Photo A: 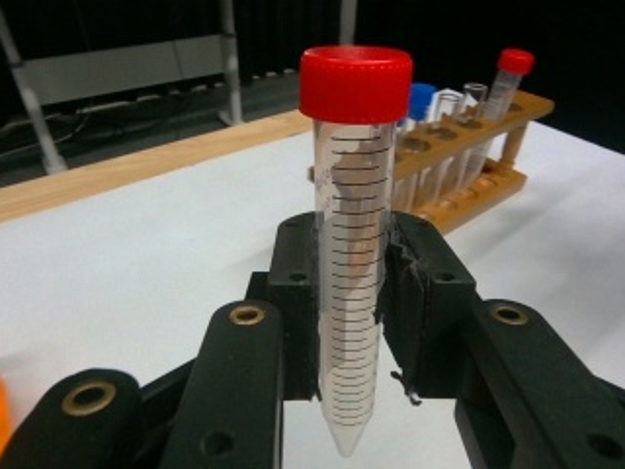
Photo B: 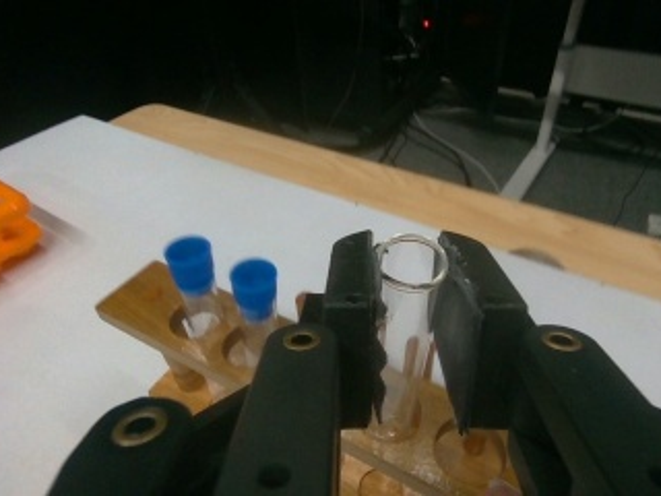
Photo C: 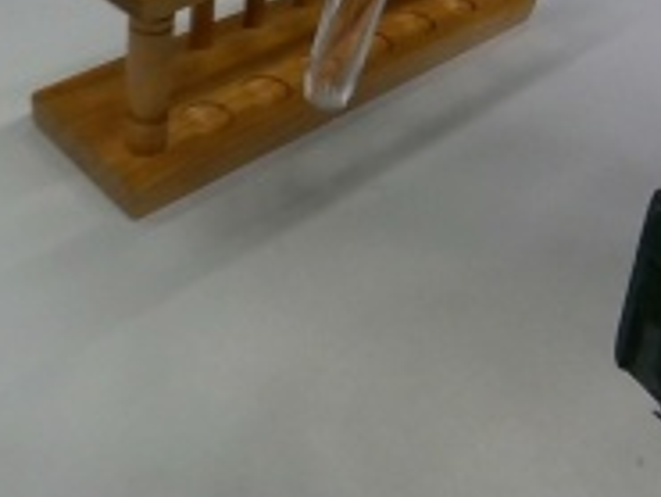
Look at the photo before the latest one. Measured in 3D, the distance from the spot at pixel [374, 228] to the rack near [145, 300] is 20.6 centimetres.
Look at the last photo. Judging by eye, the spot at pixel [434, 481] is 21.7 centimetres from the camera.
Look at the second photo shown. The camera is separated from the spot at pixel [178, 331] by 19.2 centimetres.
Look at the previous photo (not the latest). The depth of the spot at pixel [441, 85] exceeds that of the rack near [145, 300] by 192.6 centimetres.
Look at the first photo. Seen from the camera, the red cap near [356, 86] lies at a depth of 6.3 centimetres.
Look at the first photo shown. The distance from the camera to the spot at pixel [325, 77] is 6.4 centimetres.
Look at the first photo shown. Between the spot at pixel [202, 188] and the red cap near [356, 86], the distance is 34.3 centimetres.
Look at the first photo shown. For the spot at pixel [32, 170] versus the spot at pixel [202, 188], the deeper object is the spot at pixel [32, 170].
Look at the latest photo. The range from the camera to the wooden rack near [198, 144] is 27.0 centimetres.
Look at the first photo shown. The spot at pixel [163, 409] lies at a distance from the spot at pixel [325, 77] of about 5.7 centimetres.
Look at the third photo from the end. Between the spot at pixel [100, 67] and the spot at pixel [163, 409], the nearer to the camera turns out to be the spot at pixel [163, 409].
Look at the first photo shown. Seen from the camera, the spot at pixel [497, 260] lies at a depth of 32.2 centimetres.
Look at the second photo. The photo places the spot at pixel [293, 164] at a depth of 49.0 centimetres.
